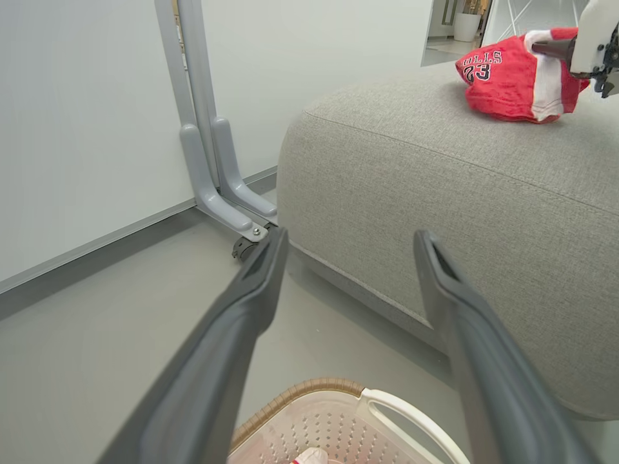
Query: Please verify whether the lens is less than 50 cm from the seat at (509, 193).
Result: Yes
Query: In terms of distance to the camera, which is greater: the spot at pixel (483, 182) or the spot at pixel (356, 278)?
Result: The spot at pixel (356, 278)
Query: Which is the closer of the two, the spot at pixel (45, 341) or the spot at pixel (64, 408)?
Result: The spot at pixel (64, 408)
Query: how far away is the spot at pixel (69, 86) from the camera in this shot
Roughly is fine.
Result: 47 cm
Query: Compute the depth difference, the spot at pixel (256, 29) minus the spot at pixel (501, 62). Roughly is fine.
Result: 30 cm
